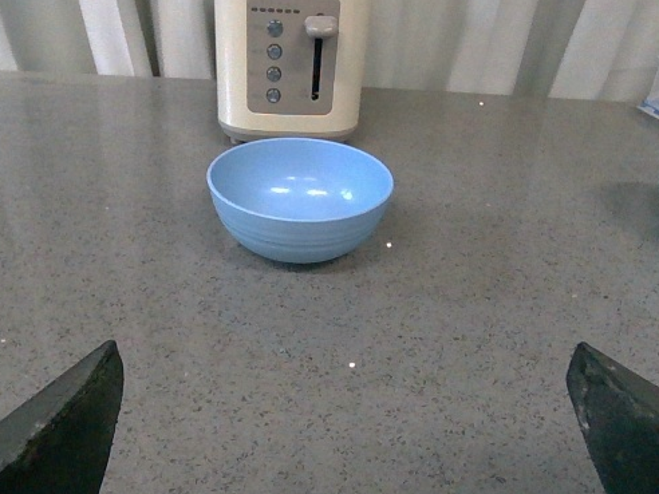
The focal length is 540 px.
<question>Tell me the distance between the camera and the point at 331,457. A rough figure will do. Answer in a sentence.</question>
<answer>The image puts the point at 331,457 at a depth of 261 mm.</answer>
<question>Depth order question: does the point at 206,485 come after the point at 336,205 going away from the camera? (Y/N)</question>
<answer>N</answer>
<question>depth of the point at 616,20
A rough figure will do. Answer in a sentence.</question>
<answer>The depth of the point at 616,20 is 734 mm.</answer>
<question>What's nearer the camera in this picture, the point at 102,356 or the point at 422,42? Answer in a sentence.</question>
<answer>The point at 102,356 and the point at 422,42 differ in depth, and the closer of them is the point at 102,356.</answer>
